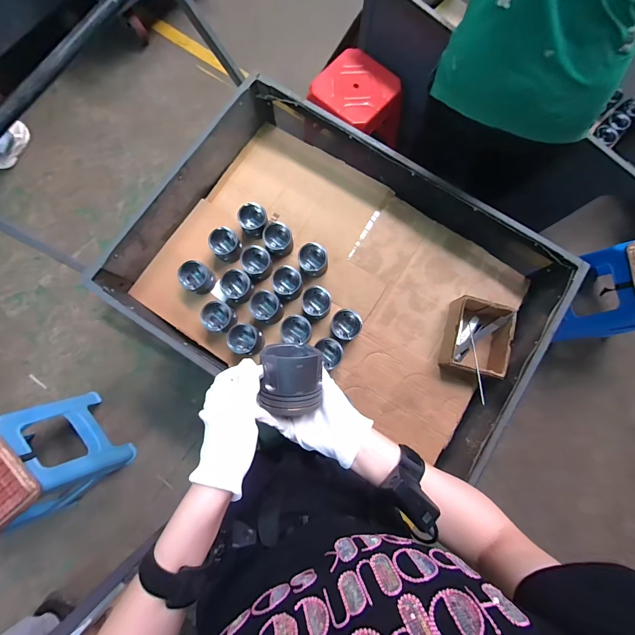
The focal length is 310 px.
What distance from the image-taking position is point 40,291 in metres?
1.496

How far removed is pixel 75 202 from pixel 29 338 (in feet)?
2.274

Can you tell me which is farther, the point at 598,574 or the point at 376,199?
the point at 376,199

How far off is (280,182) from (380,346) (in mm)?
625

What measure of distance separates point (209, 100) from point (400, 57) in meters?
1.122

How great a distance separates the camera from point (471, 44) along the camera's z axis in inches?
25.19

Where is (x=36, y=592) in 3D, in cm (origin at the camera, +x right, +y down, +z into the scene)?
(-111.4, 108.9, 127.1)

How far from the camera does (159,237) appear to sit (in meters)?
0.929

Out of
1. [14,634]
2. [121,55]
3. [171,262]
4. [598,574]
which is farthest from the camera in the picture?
[121,55]

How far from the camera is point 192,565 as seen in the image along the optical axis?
0.949 ft

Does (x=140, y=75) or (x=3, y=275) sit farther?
(x=140, y=75)

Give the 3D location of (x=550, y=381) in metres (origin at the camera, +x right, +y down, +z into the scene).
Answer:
(1.136, 0.311, 1.480)

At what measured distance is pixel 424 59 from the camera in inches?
40.51

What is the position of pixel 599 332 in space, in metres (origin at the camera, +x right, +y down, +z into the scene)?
(1.152, 0.061, 1.232)

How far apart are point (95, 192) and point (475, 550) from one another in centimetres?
198.5

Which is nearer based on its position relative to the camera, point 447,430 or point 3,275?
point 447,430

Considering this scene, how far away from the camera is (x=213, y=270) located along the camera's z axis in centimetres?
98.1

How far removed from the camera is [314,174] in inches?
40.19

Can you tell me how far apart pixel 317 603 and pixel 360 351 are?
2.248 ft

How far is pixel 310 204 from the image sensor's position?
1023 mm

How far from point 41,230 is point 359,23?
1685 mm

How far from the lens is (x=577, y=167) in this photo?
3.353 feet

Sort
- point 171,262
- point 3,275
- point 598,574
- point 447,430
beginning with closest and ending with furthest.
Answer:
1. point 598,574
2. point 447,430
3. point 171,262
4. point 3,275
